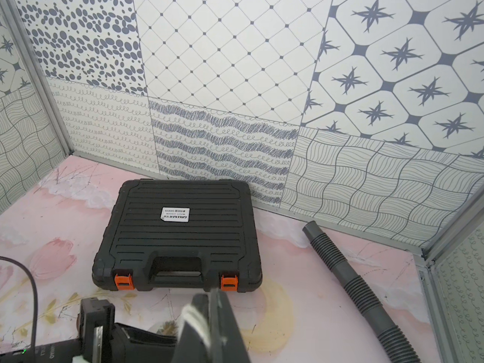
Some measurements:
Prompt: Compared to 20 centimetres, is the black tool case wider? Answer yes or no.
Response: yes

